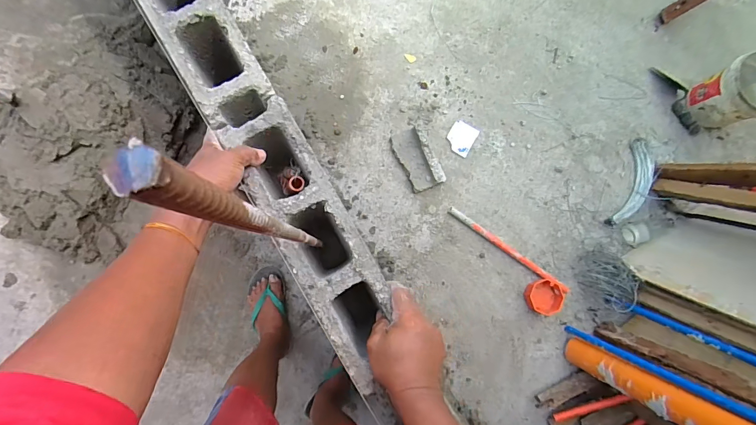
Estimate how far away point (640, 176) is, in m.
1.239
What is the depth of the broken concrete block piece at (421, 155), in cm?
119.9
